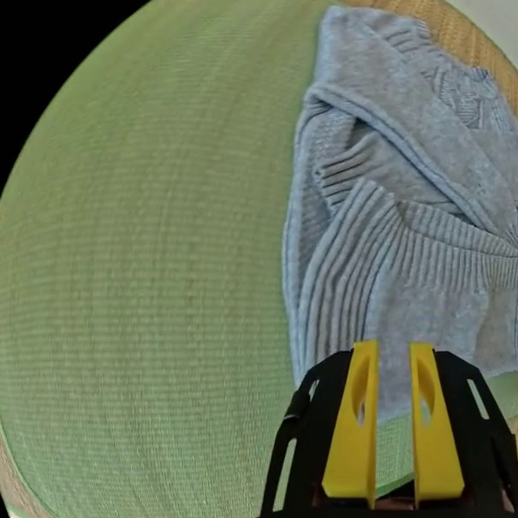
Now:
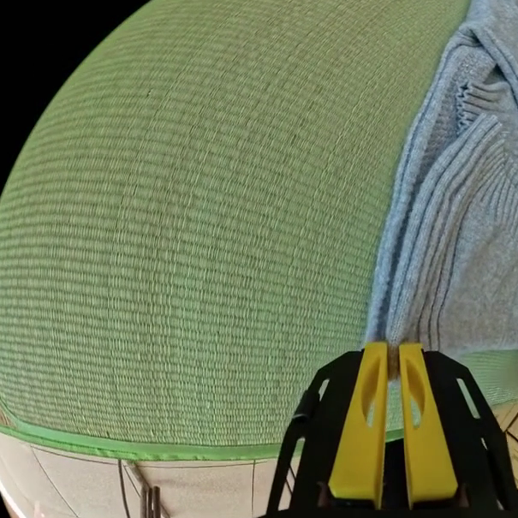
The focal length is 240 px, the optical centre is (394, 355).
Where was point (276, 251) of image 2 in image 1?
[213, 389]
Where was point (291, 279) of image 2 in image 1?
[231, 405]
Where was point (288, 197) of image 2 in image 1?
[205, 347]
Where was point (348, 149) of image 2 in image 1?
[234, 289]
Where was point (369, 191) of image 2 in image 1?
[266, 315]
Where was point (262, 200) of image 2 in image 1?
[188, 357]
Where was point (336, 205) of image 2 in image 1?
[243, 339]
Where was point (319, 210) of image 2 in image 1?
[231, 348]
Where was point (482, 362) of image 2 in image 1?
hidden
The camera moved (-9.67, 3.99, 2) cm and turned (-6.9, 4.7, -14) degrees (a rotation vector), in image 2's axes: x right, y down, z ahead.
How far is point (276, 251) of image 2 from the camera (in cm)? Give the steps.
In image 1: (213, 389)
Lens distortion: too large to triangulate
Depth ≈ 14.7 cm
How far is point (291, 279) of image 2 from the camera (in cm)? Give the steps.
In image 1: (231, 405)
Lens distortion: too large to triangulate
Depth ≈ 16.2 cm
